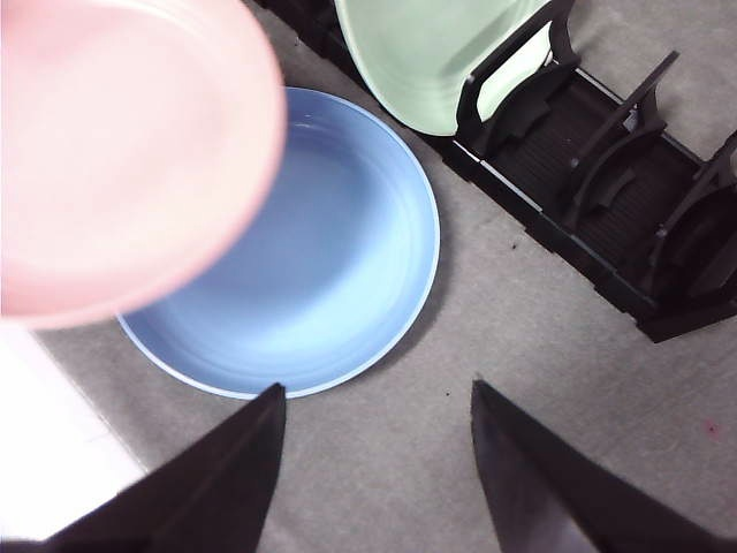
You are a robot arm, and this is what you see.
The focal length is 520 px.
Prompt: how far away is pixel <621, 426> from the camera in this shot
In cm, please. Answer in JSON.
Response: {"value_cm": 31.1}

Prompt: Compute the norm of the vector from pixel <303, 63> to pixel <464, 175>. In cm, please. Answer in JSON.
Response: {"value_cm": 14.4}

Prompt: How far is pixel <273, 189> located from pixel <621, 426> in cm? Answer in JSON.
Response: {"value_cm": 26.1}

